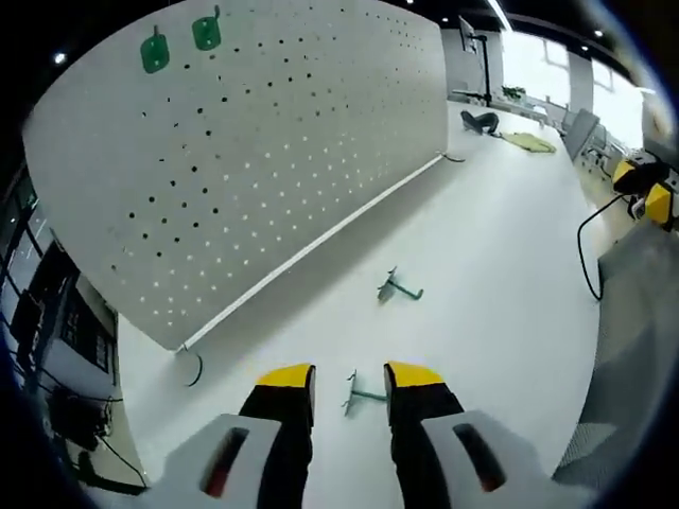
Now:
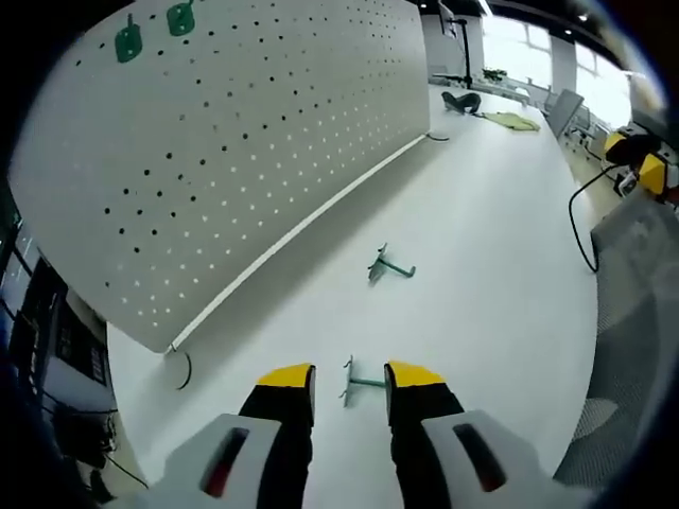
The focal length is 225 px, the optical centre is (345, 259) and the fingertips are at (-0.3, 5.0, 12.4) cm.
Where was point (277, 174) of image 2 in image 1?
[297, 192]
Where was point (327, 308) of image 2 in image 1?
[336, 323]
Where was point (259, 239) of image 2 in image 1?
[277, 252]
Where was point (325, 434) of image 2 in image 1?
[327, 439]
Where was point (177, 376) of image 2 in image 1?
[187, 374]
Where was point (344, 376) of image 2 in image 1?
[347, 388]
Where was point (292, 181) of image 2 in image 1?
[311, 200]
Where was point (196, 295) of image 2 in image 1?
[213, 301]
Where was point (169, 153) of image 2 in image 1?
[194, 166]
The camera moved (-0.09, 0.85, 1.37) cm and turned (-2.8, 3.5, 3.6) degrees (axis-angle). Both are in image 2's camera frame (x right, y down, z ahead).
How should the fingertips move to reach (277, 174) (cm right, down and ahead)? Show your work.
Match in image 1: (297, 192)
Lens distortion: small
Without the rotation = (297, 192) rotated by (2.8, -3.5, -3.6) degrees = (277, 182)
Disparity in y = 182 - 174 = 8 px, too small to triangulate
Depth by eye ≈ 24.3 cm
Right of the camera ≈ -8.0 cm
Down from the camera ≈ -10.0 cm
From the fingertips = (right, down, depth) - fingertips = (-8.0, -10.0, 24.3) - (-0.3, 5.0, 12.4) = (-7.7, -15.0, 11.9) cm
Between the fingers? no
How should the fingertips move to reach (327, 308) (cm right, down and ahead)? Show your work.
Match in image 1: (336, 323)
Lens distortion: small
Without the rotation = (336, 323) rotated by (2.8, -3.5, -3.6) degrees = (326, 312)
Disparity in y = 312 - 308 = 4 px, too small to triangulate
Depth by eye ≈ 22.3 cm
Right of the camera = (x - centre x) × depth / focal length = (327 - 345) × 22.3 / 225 = -1.8 cm
Down from the camera = (y - centre y) × depth / focal length = (308 - 259) × 22.3 / 225 = 4.9 cm
From the fingertips = (right, down, depth) - fingertips = (-1.8, 4.9, 22.3) - (-0.3, 5.0, 12.4) = (-1.5, -0.1, 9.9) cm
Between the fingers? no
